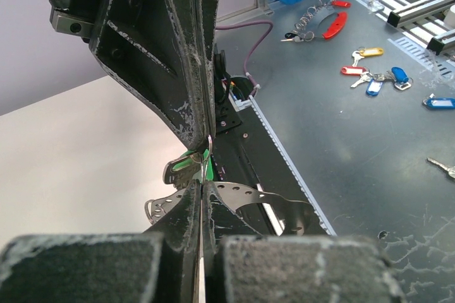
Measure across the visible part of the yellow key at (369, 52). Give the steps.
Physical size ~ 5.0 cm
Edges: (359, 52), (383, 52)
Size in the image = 383 - 359 = 24 px
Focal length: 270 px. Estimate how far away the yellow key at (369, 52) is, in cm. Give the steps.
Distance = focal length * physical size / size in the image = 270 * 5.0 / 24 = 56.2 cm
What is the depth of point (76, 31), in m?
0.147
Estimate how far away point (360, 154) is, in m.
0.461
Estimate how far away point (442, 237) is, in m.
0.368
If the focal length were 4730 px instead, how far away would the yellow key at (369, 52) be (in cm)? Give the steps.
Distance = focal length * physical size / size in the image = 4730 * 5.0 / 24 = 985.4 cm
